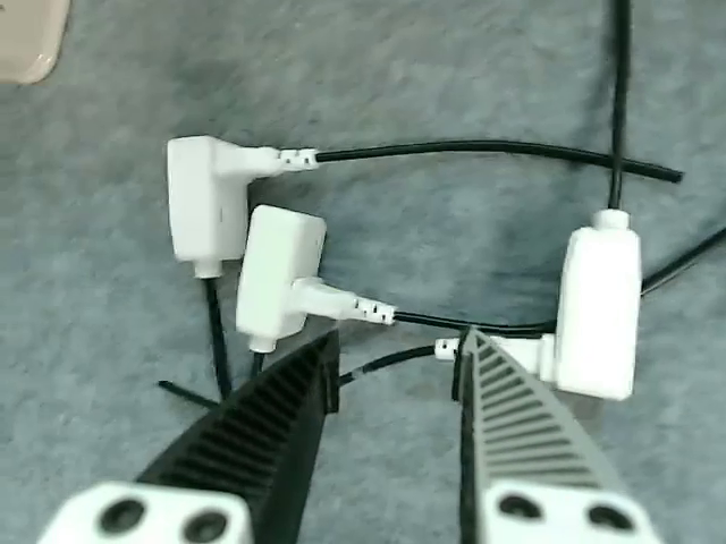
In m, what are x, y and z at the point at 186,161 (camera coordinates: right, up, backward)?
(-0.067, 0.042, -0.195)

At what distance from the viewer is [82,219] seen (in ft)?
0.82

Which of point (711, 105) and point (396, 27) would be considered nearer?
point (711, 105)

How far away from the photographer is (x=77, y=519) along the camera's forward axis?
70 mm

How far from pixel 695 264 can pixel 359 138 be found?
12.6 cm

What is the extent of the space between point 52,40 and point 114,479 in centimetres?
22.0

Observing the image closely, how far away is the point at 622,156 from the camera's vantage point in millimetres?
171

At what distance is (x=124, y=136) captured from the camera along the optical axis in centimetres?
24.5

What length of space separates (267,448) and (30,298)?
8.88 inches

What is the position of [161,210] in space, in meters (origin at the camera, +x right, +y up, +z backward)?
(-0.092, 0.028, -0.235)

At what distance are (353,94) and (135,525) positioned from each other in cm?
17.5

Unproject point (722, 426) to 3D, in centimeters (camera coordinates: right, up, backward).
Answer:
(11.2, -4.8, -16.0)

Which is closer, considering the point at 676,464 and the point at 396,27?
the point at 676,464

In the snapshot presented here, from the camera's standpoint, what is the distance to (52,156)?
26.0 centimetres

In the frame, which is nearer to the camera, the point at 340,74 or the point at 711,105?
the point at 711,105

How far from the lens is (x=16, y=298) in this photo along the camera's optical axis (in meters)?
0.26

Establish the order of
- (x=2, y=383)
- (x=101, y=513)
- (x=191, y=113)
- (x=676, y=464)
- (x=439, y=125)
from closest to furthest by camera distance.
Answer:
(x=101, y=513)
(x=676, y=464)
(x=439, y=125)
(x=191, y=113)
(x=2, y=383)

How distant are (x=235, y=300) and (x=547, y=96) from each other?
147 millimetres

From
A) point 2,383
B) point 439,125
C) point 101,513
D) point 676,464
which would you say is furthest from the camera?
point 2,383

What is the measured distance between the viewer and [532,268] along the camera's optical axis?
181 millimetres

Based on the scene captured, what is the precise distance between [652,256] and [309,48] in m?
0.15

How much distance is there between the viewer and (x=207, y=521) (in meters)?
0.07

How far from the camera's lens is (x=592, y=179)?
17.6cm
